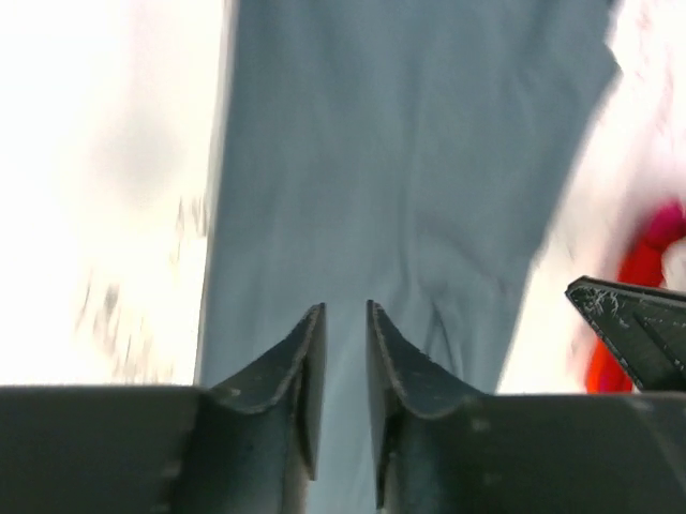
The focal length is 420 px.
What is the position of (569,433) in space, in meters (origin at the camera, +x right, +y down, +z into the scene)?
(0.017, 0.014, 0.032)

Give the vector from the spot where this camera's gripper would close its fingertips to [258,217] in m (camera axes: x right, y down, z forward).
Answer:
(-0.041, -0.038, 0.048)

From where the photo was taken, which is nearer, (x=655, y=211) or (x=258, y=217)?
(x=258, y=217)

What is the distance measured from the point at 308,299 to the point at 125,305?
0.089 metres

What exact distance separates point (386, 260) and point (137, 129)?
14.7 centimetres

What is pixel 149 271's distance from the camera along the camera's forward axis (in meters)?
0.177

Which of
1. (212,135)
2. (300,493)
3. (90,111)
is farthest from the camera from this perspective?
(212,135)

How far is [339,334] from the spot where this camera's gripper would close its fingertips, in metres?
0.104

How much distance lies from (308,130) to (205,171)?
0.051 metres

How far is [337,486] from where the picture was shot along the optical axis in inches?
11.70

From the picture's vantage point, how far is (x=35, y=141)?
0.467 ft

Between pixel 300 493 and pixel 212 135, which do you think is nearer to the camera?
pixel 300 493

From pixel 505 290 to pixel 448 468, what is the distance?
31.8 centimetres

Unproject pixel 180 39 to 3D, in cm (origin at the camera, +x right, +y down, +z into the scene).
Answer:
(-6.3, -8.2, 15.6)

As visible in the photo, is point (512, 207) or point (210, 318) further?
point (512, 207)

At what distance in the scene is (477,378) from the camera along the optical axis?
0.353 meters

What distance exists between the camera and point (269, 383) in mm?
79

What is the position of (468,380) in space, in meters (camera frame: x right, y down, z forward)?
(0.099, 0.101, 0.347)

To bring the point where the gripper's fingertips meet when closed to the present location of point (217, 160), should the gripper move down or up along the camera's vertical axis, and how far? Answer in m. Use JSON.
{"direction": "up", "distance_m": 0.060}

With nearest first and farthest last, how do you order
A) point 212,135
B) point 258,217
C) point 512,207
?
point 212,135, point 258,217, point 512,207

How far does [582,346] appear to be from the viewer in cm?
45.1

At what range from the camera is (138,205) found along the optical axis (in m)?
0.167

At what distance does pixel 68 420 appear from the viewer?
33 mm

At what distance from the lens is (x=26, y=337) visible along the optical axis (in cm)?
16.0

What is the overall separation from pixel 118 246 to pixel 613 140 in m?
0.374

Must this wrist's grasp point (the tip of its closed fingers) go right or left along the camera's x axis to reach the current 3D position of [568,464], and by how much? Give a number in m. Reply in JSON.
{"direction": "right", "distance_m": 0.018}

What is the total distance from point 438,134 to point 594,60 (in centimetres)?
15.4
